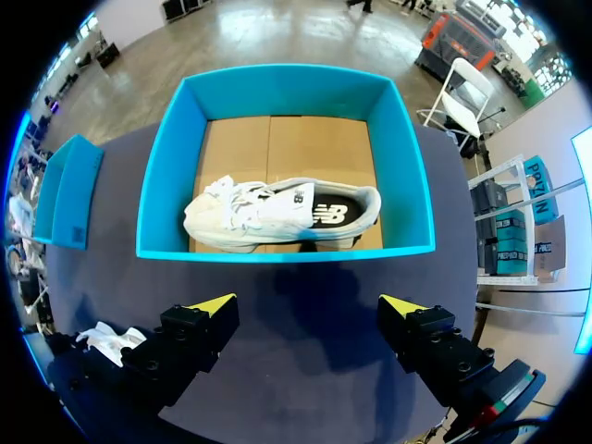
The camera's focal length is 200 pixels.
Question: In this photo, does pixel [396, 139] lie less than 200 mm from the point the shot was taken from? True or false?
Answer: False

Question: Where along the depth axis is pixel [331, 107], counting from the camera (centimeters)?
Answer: Around 34.0 cm

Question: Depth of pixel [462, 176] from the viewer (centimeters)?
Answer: Around 40.5 cm

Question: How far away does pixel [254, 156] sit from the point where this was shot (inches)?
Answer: Around 13.4 in

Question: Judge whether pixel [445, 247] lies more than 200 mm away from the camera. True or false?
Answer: True

